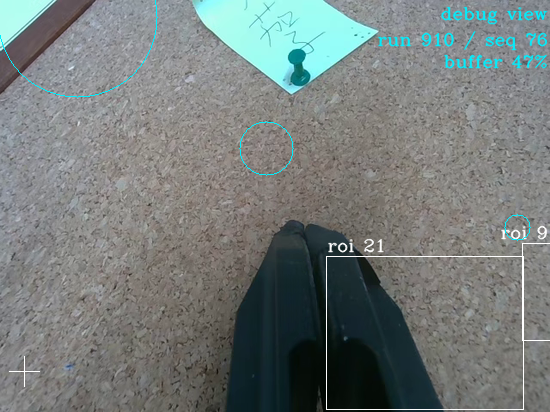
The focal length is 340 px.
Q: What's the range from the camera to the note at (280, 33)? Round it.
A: About 15 centimeters
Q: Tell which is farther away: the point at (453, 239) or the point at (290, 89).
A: The point at (290, 89)
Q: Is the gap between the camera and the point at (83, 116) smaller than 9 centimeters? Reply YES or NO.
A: NO
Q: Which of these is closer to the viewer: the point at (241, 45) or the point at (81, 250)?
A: The point at (81, 250)
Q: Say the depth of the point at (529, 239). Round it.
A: About 10 centimeters
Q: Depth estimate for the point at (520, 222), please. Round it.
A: About 10 centimeters
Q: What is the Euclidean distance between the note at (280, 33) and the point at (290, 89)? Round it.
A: About 3 centimeters
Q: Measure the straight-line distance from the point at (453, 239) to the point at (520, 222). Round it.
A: About 2 centimeters
